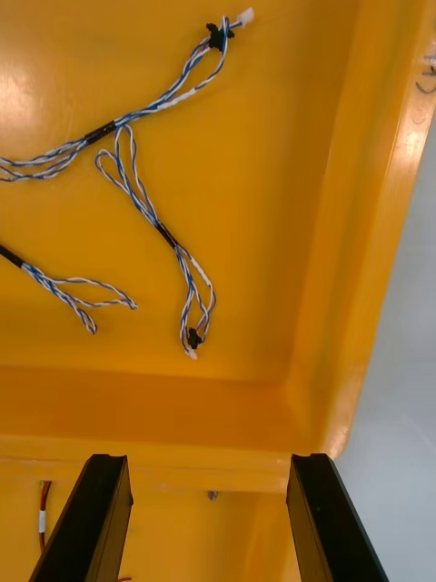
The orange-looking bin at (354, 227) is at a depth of 18.5 centimetres.
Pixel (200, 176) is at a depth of 21.9 centimetres.
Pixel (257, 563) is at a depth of 29.4 centimetres.
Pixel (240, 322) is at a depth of 25.0 centimetres.
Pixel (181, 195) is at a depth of 22.1 centimetres.
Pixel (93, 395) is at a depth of 23.5 centimetres.
